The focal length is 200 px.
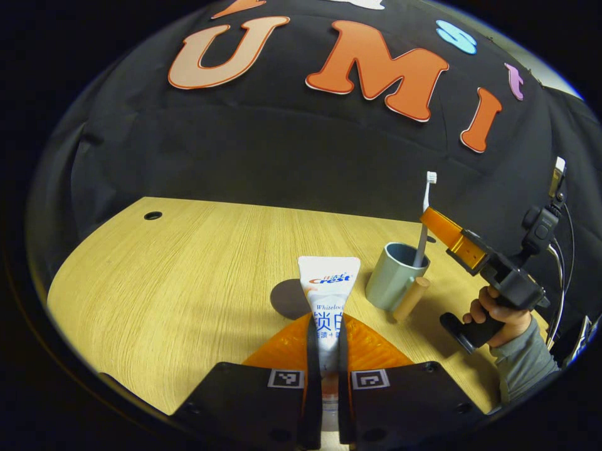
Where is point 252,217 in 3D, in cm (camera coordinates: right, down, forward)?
(-15.5, -3.0, 61.6)

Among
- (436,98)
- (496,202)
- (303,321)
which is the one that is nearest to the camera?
(303,321)

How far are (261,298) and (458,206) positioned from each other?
2.905 feet

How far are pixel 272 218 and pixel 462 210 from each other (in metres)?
0.839

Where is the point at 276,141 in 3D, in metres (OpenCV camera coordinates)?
(-0.078, -0.281, 0.536)

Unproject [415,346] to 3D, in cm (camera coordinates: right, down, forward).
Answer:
(19.6, 25.1, 24.8)

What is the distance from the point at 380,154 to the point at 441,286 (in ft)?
1.625

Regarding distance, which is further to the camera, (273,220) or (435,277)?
(273,220)

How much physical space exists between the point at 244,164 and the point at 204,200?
0.725ft

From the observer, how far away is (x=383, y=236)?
625mm

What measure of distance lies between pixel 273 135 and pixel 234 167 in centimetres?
16.6

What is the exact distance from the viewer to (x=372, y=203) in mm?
688

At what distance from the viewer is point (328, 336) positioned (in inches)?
4.01

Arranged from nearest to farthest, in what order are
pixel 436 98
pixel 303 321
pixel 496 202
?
pixel 303 321 → pixel 436 98 → pixel 496 202

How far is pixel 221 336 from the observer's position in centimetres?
24.3

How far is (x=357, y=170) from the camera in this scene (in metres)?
0.606

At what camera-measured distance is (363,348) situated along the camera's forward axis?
0.083 metres

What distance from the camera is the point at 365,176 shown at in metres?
0.619

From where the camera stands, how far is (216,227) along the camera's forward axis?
531mm

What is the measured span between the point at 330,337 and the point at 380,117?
0.631 metres

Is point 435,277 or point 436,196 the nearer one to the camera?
point 435,277

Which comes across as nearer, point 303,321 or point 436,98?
point 303,321

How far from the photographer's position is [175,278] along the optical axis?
12.83 inches
